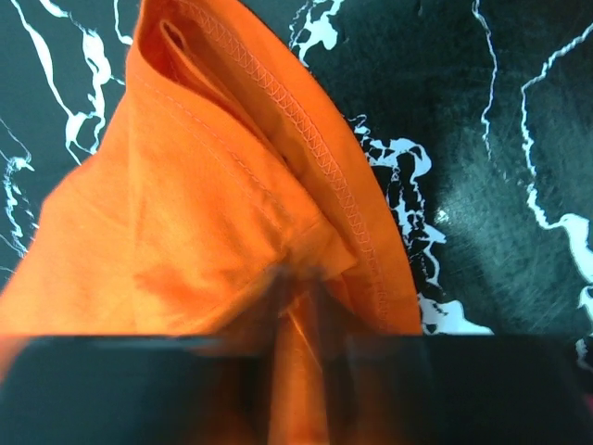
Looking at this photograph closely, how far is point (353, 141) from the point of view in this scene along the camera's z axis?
0.431 ft

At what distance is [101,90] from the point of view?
15.9 centimetres

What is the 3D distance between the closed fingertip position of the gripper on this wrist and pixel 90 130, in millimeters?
116

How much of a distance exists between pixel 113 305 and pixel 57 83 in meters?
0.10

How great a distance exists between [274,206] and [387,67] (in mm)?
63

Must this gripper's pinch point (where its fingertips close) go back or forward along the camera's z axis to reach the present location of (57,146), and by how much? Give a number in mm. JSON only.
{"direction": "forward", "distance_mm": 25}

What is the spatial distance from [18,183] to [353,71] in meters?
0.18

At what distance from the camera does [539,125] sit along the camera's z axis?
0.12 m

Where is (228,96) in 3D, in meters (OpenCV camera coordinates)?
(-0.026, -0.047, 0.130)

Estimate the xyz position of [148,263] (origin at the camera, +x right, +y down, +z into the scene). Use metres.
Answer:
(-0.062, 0.015, 0.148)

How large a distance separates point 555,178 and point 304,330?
0.10 metres

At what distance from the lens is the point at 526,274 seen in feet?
0.45

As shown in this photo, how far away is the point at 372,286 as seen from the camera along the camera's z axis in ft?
0.46

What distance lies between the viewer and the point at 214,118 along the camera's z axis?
0.415ft

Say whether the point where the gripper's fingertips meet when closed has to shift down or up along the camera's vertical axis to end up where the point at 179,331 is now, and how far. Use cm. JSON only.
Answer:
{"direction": "down", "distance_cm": 2.2}

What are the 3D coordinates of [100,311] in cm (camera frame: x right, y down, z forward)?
(-9.6, 4.0, 17.2)

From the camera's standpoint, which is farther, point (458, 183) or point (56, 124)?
point (56, 124)

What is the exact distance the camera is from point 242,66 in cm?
13.0

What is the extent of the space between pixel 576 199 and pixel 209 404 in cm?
13.6

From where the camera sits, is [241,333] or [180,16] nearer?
[241,333]

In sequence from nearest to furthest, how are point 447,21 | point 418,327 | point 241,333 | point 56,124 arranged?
point 241,333, point 447,21, point 418,327, point 56,124

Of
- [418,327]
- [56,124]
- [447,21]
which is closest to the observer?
[447,21]

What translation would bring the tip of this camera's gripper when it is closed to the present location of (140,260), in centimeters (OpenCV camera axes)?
(-6.5, -0.5, 0.1)

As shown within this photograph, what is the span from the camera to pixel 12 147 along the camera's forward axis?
182 millimetres

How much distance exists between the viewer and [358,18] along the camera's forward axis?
12.5 centimetres

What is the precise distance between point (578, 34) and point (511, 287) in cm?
8.7

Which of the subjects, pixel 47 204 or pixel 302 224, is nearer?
pixel 302 224
